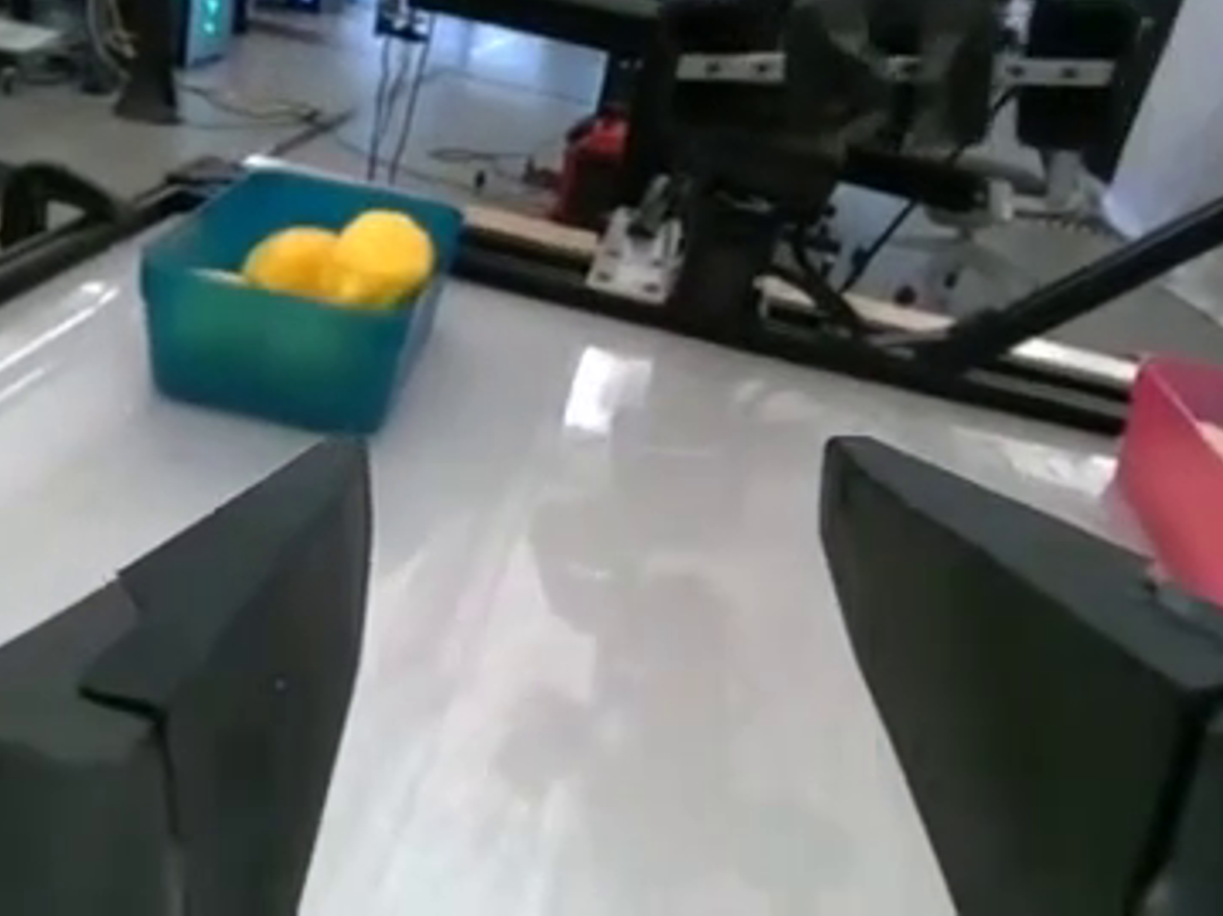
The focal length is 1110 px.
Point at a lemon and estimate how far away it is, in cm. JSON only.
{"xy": [376, 270], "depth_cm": 51.1}
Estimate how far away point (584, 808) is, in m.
0.331
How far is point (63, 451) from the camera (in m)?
0.462
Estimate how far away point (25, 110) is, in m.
3.867
